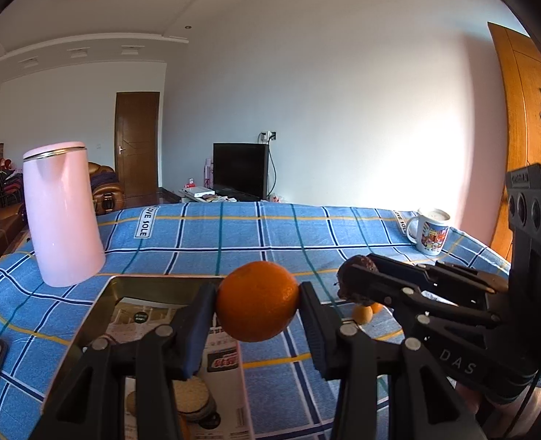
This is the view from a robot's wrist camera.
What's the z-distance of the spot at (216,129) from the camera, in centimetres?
236.9cm
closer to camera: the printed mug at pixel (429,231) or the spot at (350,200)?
the printed mug at pixel (429,231)
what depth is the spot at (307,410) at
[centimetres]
13.2cm
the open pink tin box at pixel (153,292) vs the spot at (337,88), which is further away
the spot at (337,88)
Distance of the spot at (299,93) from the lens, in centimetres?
148.7cm
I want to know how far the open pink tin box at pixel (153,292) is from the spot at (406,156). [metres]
1.315m
